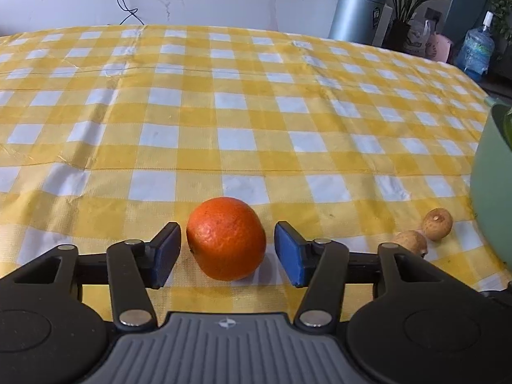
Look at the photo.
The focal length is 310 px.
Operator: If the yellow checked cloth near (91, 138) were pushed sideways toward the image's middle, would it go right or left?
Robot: right
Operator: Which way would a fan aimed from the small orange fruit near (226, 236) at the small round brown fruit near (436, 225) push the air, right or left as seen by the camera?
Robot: right
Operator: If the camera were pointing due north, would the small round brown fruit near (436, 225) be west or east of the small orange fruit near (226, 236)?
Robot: east
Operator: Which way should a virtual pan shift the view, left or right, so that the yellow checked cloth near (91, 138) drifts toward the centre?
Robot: left
